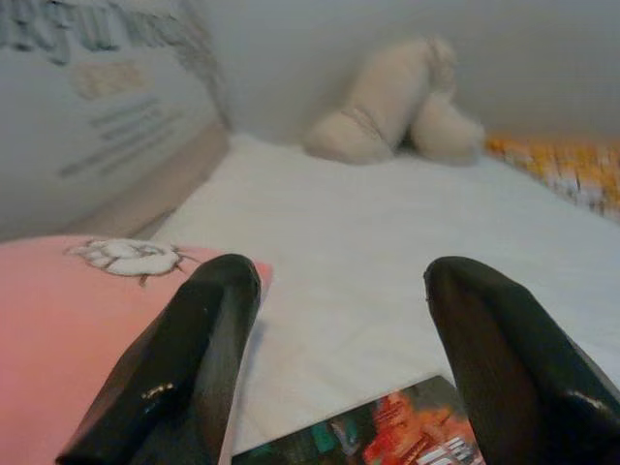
The distance between the lens and the book seen at (387, 436) is 0.274 m.
The distance between the lens and pixel (125, 232) is 0.505 m.
The distance between the lens and pixel (225, 286) is 0.078 m.
The distance between the lens and pixel (604, 155) is 1.156 m.
The distance between the lens and pixel (531, 162) is 1.019 m.
The distance between the lens and pixel (121, 371) is 0.063 m.
Between pixel (14, 38) and pixel (337, 261), the one that comes first in depth is pixel (14, 38).
